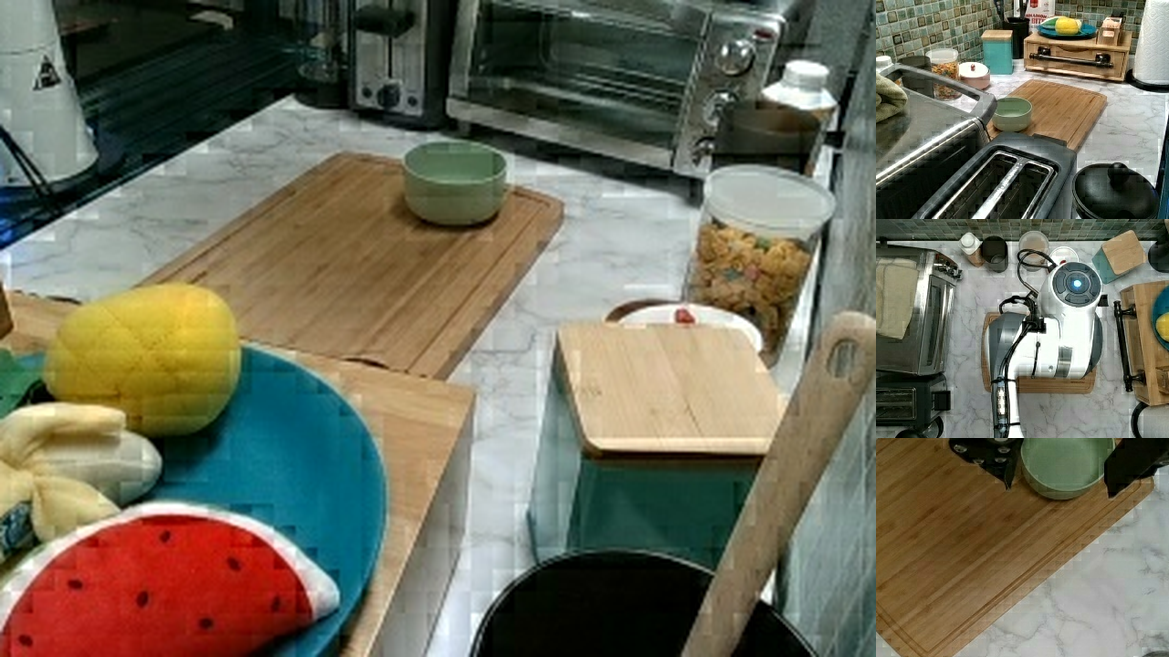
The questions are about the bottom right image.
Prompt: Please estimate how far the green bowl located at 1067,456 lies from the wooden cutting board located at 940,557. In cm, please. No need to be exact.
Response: About 22 cm.

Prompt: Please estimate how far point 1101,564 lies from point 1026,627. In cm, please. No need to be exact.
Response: About 13 cm.

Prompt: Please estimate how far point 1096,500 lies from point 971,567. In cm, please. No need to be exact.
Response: About 19 cm.

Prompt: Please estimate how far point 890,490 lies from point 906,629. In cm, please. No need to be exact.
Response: About 19 cm.

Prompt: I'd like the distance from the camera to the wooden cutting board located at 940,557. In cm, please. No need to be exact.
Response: About 43 cm.

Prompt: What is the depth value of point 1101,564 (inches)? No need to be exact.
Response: About 18 in.

